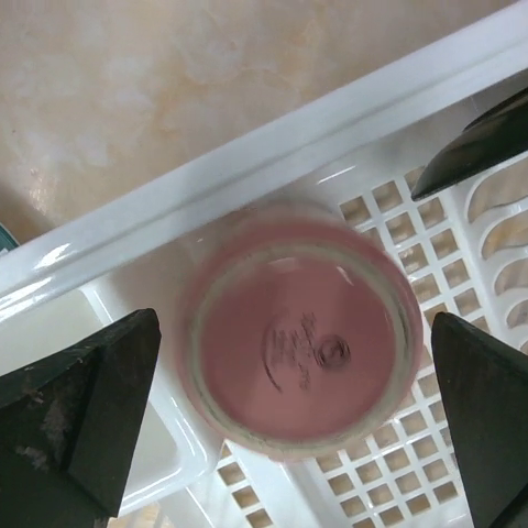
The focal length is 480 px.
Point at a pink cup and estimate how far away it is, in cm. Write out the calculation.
Pixel: (301, 329)
Edge pixels: (211, 425), (383, 253)
Apparent span = sqrt((383 - 211)^2 + (425 - 253)^2) = 243 px
Real span: about 8.4 cm
Distance from the camera = focal length * real span / apparent span = 480 * 8.4 / 243 = 16.6 cm
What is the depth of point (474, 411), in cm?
11.4
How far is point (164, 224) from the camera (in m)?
0.132
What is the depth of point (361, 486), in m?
0.311
